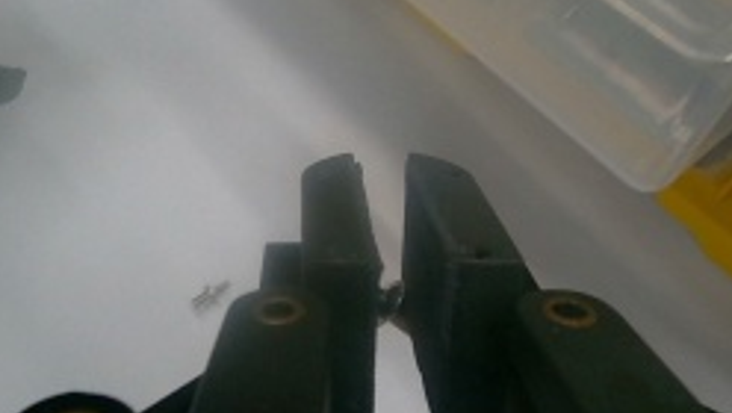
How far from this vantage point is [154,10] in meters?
0.361

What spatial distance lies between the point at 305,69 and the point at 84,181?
128 millimetres

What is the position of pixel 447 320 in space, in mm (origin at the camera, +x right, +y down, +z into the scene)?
(9, 13, 77)

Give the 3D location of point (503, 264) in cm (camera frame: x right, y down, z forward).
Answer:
(1.6, 0.7, 7.5)

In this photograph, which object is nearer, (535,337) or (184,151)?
(535,337)

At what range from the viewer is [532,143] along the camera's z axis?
0.307m

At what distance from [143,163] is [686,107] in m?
0.257

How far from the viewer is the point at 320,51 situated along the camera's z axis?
13.38 inches

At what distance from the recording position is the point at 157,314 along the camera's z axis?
285 millimetres

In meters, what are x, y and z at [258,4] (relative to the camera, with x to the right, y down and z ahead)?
(-0.062, -0.115, 0.358)

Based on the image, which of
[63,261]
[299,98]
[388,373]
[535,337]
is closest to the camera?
[535,337]

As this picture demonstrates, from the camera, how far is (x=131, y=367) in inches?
10.85

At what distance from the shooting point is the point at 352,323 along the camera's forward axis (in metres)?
0.079

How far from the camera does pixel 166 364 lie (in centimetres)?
27.5

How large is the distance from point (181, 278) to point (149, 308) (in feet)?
0.063

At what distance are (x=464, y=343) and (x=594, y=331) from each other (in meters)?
0.015

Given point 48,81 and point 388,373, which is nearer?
point 388,373

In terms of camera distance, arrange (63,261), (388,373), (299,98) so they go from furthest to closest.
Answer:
(299,98)
(63,261)
(388,373)

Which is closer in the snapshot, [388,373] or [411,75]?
[388,373]

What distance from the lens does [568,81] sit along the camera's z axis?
15.9 cm

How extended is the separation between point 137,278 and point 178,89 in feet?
0.347

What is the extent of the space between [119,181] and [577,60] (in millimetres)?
239

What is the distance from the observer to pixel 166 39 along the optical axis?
352mm
